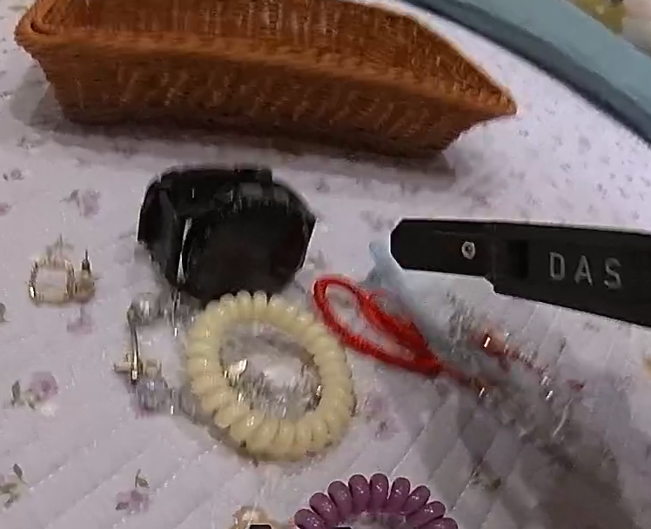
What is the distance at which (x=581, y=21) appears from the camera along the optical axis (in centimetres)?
77.6

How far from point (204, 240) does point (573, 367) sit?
171 mm

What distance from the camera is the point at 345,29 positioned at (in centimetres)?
42.2

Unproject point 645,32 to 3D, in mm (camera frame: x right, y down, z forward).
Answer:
(572, -467, 798)

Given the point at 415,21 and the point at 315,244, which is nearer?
the point at 315,244

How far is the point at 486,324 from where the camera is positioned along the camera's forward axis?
0.23 meters

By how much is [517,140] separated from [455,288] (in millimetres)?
272

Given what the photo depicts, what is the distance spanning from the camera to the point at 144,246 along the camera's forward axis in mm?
199

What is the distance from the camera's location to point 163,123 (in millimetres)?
285

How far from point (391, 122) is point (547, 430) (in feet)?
0.65

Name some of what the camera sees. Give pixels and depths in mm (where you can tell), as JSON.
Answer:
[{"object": "brown wicker basket", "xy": [247, 60], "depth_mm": 245}, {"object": "cream spiral hair tie", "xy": [268, 385]}, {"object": "black watch", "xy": [224, 234], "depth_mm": 173}]

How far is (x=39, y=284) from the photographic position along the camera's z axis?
16.7 cm

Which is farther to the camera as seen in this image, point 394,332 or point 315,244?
point 315,244

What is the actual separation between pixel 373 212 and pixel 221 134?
3.84 inches

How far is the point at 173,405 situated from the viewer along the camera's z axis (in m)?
0.15

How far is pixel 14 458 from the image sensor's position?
0.381 ft

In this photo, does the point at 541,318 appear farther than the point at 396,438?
Yes

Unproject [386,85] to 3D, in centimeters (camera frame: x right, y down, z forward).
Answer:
(3.2, -9.6, 27.3)
